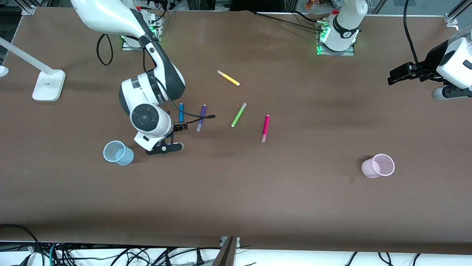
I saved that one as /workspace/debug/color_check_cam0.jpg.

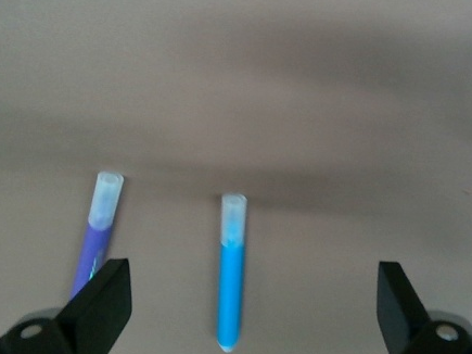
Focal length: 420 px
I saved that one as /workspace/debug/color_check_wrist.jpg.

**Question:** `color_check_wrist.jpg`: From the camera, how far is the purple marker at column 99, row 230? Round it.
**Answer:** about 0.27 m

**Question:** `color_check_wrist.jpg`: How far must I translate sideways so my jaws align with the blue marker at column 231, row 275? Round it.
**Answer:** left: 0.03 m

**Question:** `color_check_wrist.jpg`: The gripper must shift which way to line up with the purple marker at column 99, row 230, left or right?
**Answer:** left

